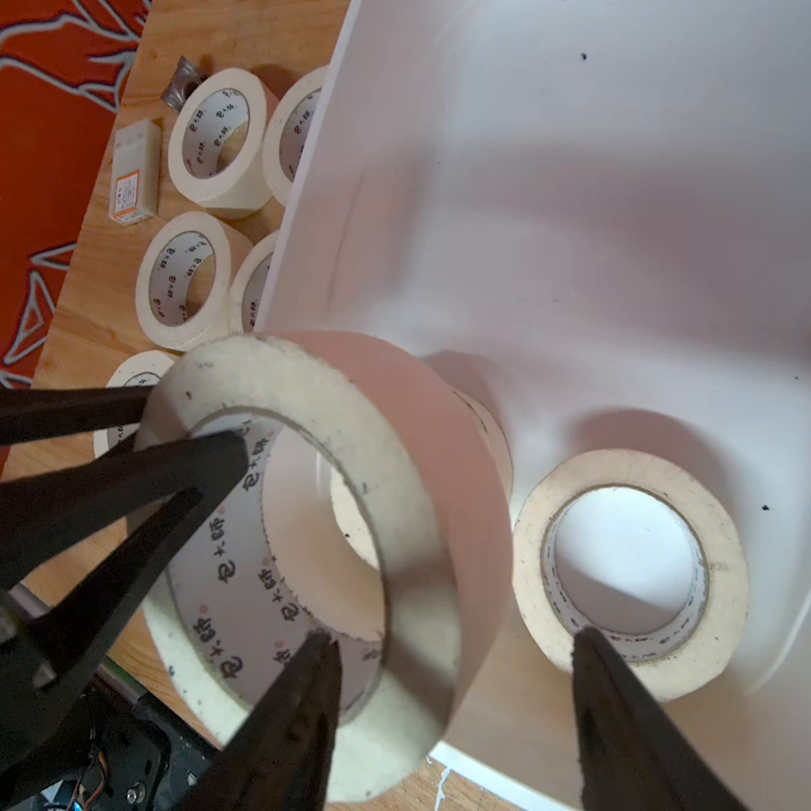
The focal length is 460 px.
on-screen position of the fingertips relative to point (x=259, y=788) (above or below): Above.
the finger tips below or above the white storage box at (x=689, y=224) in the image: Below.
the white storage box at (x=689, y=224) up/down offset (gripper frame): Up by 5.2 centimeters.
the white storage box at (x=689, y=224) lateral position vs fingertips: Right by 14.4 centimeters.
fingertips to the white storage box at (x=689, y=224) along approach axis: 23.5 centimeters.
